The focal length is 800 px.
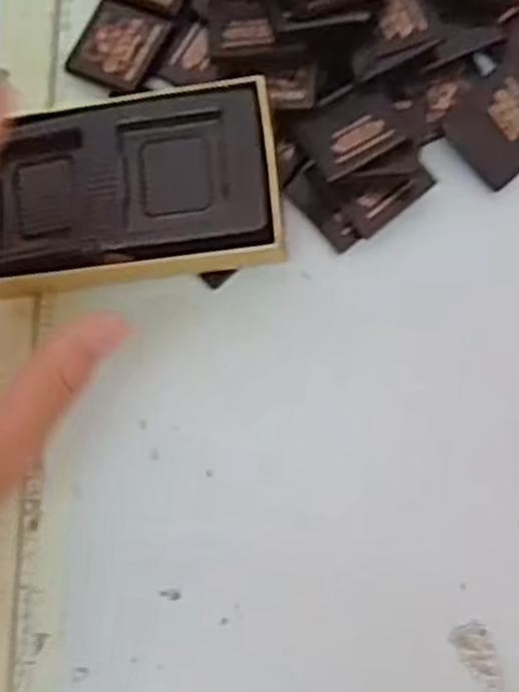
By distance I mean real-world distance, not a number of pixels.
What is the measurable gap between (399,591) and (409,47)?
0.20 m

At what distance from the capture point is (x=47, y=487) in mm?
300

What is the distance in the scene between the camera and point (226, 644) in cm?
27.9

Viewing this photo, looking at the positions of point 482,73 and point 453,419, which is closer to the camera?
point 453,419

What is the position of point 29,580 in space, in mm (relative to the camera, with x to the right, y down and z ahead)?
(-87, 89, 292)

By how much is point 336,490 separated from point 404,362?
0.05 meters

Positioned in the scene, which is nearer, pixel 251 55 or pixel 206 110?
pixel 206 110

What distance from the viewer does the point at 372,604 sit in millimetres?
280

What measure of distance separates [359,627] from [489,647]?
0.153 feet

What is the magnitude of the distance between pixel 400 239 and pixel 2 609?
0.20 meters

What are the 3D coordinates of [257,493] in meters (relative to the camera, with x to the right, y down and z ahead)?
(-0.001, 0.055, 0.292)

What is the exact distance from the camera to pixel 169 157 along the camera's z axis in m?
0.29

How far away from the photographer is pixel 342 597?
11.06 inches

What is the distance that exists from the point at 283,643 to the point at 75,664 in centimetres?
7.8

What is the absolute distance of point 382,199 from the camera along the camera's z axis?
0.31 m

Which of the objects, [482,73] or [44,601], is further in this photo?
[482,73]

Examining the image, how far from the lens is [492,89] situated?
31.7 cm

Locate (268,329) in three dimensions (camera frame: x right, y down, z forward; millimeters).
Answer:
(3, -5, 306)

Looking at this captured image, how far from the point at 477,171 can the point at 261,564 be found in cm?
16.6

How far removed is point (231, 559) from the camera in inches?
11.29

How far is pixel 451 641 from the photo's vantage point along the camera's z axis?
0.27m
